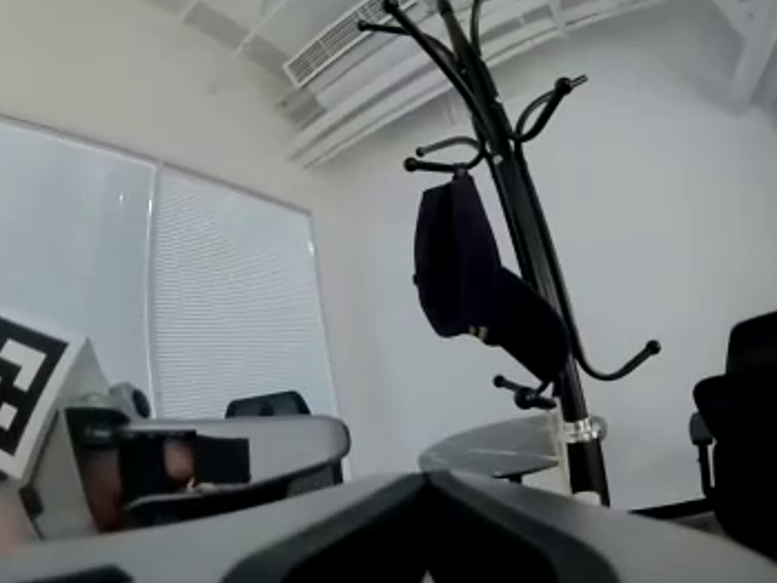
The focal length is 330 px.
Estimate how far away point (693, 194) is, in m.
1.38
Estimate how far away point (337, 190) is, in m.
2.68
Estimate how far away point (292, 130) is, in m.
2.43
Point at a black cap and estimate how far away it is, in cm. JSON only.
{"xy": [468, 274], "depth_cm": 37.1}
